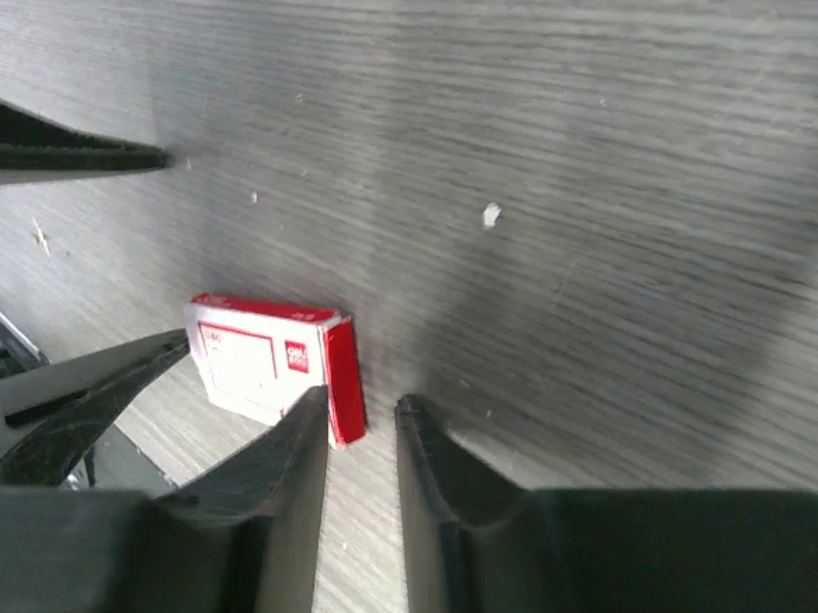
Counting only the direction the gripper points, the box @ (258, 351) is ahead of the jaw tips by 2.4 cm.
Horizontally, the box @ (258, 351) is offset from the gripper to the left.
